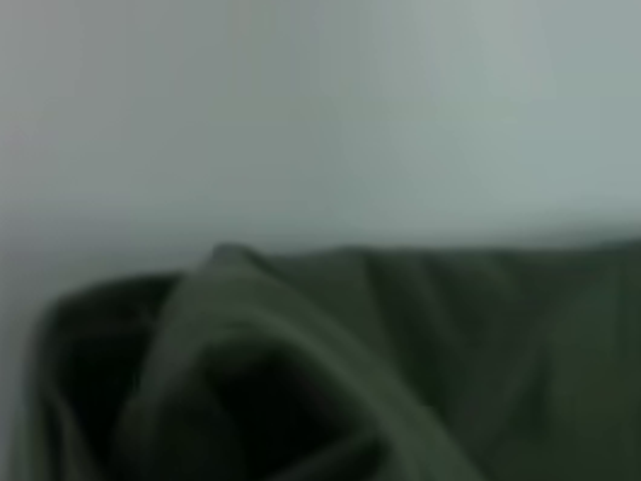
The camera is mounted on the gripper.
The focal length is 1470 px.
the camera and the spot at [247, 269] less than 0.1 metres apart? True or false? False
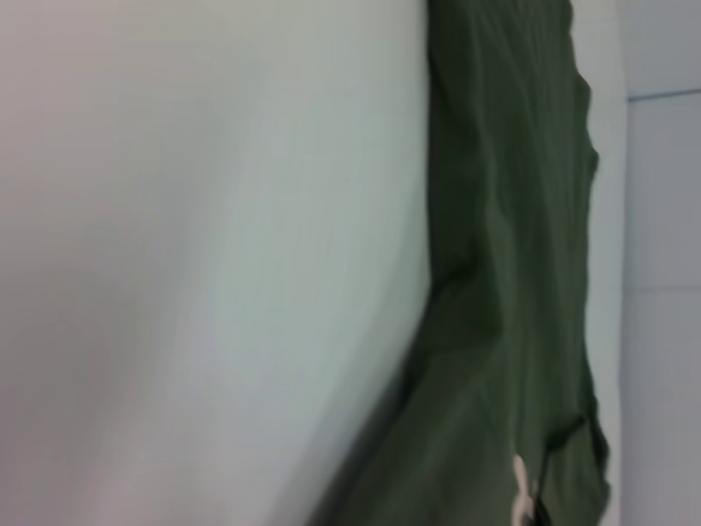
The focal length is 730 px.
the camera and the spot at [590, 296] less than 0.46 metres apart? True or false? False
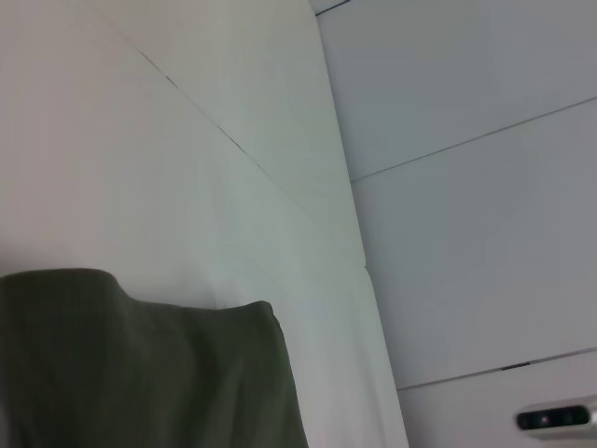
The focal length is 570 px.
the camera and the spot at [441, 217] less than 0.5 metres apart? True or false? False
